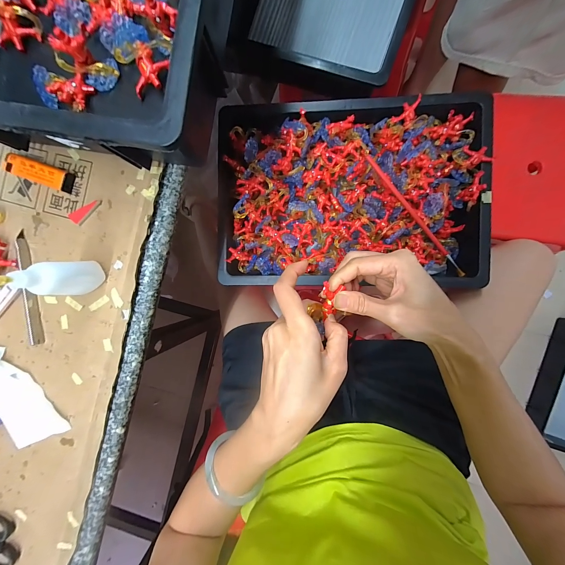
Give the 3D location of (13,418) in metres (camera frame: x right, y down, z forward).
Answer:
(-0.321, 0.162, 0.300)

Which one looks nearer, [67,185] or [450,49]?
[67,185]

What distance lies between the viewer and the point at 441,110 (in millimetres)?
434

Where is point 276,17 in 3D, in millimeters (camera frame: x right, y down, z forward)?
(-13, -537, 510)

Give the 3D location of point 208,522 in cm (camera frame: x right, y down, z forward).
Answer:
(-8.0, 25.8, 27.0)

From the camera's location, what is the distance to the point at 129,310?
29.2 cm

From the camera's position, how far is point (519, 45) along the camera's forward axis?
0.43 m

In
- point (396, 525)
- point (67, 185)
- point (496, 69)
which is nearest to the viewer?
point (396, 525)

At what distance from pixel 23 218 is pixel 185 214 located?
0.70 metres

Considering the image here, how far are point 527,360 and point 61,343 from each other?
55.00 inches

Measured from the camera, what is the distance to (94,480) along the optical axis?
30.7cm

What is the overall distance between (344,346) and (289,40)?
24.74 inches

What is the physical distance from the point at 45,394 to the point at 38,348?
5.5cm

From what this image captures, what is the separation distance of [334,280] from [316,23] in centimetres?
59.9

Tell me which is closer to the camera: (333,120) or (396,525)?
(396,525)

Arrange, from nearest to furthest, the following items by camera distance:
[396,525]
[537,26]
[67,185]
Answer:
[396,525]
[67,185]
[537,26]

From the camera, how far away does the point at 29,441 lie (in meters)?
0.30

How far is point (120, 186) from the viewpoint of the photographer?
0.29 m

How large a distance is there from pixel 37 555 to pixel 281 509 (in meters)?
0.32

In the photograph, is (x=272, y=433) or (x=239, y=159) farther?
(x=239, y=159)

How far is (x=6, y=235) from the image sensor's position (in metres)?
0.31

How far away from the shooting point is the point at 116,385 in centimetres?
30.1

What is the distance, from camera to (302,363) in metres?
0.20
